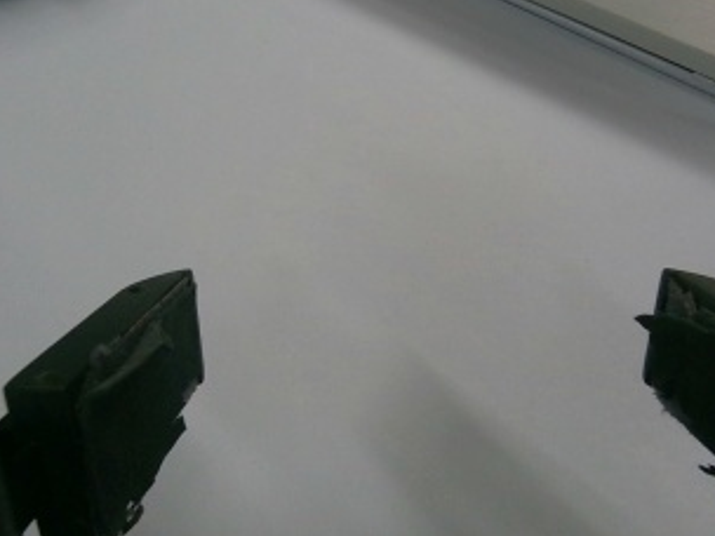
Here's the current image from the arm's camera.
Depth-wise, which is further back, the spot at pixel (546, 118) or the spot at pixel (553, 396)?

The spot at pixel (546, 118).

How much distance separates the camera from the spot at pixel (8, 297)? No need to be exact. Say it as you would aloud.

Eighteen centimetres.

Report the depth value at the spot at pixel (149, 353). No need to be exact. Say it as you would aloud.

Seven centimetres.

